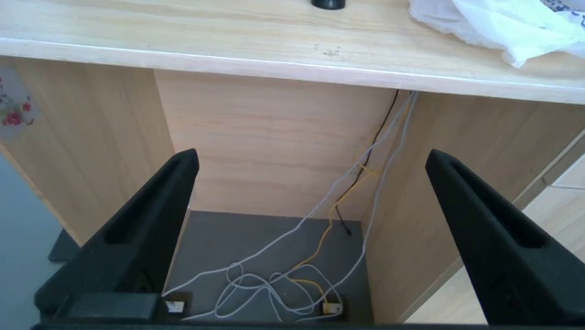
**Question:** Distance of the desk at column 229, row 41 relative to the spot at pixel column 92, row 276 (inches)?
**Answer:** 11.2 in.

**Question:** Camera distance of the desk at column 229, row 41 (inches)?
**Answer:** 12.3 in.

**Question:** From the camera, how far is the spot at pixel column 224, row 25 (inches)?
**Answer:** 13.6 in.

